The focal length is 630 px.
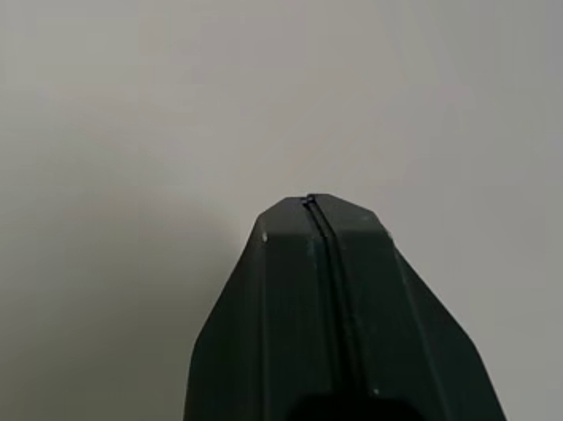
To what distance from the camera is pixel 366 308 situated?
0.215 feet

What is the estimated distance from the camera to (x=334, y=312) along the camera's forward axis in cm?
6.6

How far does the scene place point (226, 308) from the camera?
2.76 inches

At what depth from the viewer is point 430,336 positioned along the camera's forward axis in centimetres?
6.6

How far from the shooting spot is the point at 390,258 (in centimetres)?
7.2

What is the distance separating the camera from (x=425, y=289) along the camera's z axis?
0.07m
